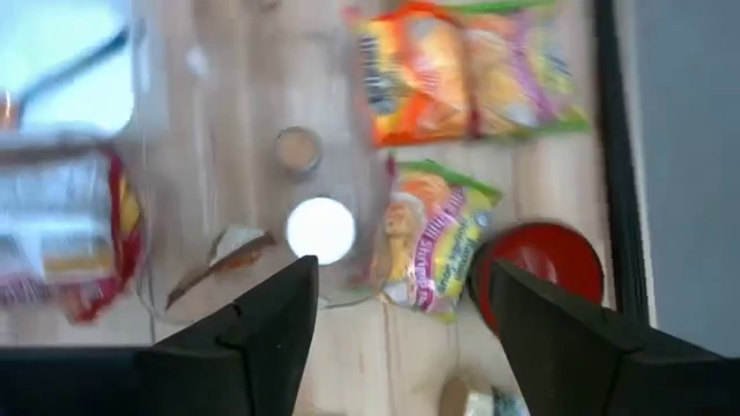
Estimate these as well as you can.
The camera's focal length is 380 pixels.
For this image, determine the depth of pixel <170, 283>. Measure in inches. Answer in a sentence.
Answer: From the viewpoint of this photo, pixel <170, 283> is 13.5 in away.
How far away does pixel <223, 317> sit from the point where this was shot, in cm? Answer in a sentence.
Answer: Pixel <223, 317> appears at a camera distance of 6.9 cm.
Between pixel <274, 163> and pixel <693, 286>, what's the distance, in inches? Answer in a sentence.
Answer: In the real scene, pixel <274, 163> and pixel <693, 286> are separated by 18.5 in, point to point.
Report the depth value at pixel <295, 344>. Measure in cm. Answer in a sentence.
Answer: Pixel <295, 344> sits 8.4 cm from the camera.
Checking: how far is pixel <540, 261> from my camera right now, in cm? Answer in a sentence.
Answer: The z-distance from the camera to pixel <540, 261> is 34.3 cm.
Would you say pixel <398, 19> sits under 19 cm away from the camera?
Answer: No
